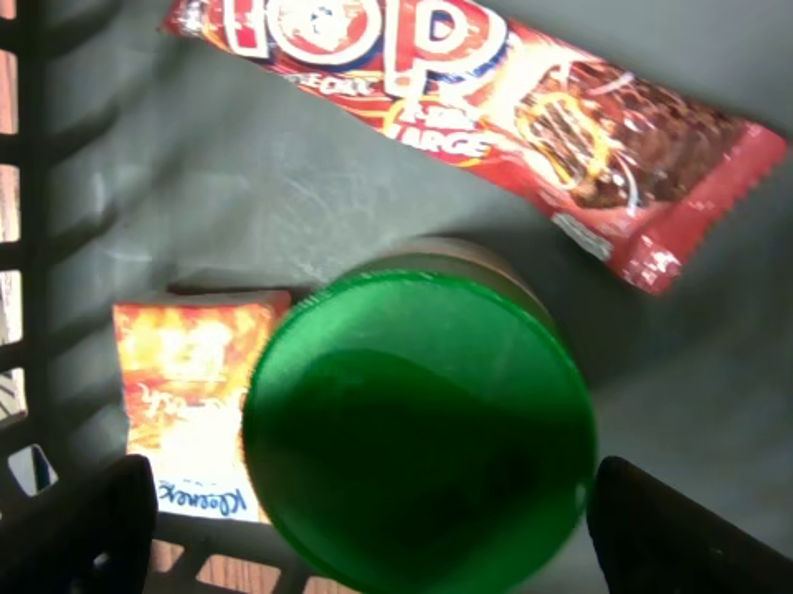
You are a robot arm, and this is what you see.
(1) If a printer prints this photo starting from its top edge, which of the chocolate bar at (x=496, y=114) or the orange packet at (x=190, y=393) gets printed first?
Solution: The chocolate bar.
(2) If the arm on the image's right takes whichever of the two is further right, which does it take, the orange packet at (x=190, y=393) or the green-lidded jar at (x=417, y=441)?
Solution: The green-lidded jar.
(3) Applying a synthetic depth-of-field filter focused right near the lens, which would lose more detail, the orange packet at (x=190, y=393) or the green-lidded jar at (x=417, y=441)?
Solution: The orange packet.
(4) If the chocolate bar at (x=496, y=114) were turned to face the orange packet at (x=190, y=393), would it be facing to the left or right in the photo?
Solution: Left.
